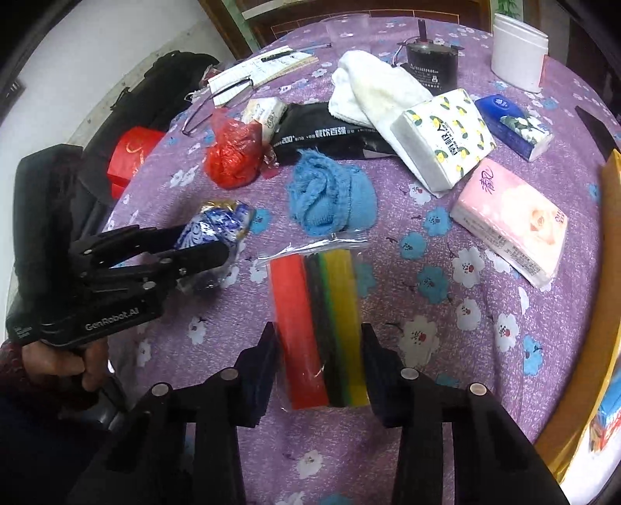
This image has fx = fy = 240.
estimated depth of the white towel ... 4.8 in
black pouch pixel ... (330,136)
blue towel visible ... yes
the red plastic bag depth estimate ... 6.8 in
